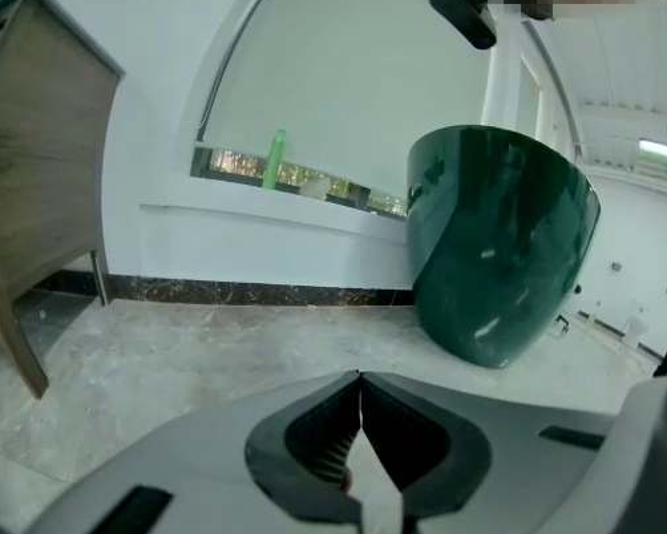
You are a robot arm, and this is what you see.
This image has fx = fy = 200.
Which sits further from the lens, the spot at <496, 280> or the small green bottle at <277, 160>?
the small green bottle at <277, 160>

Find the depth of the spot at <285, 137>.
671mm

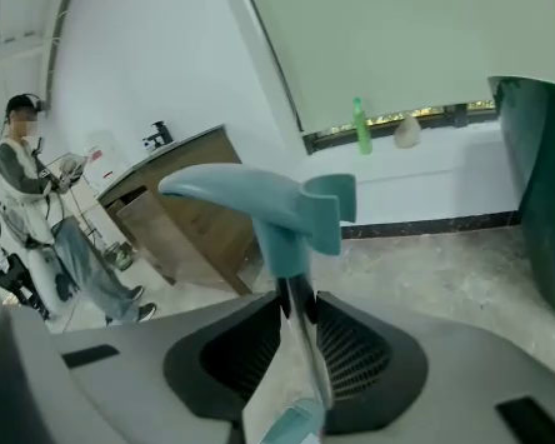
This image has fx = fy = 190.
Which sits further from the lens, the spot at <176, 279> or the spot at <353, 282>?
the spot at <176, 279>

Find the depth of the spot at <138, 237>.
801mm

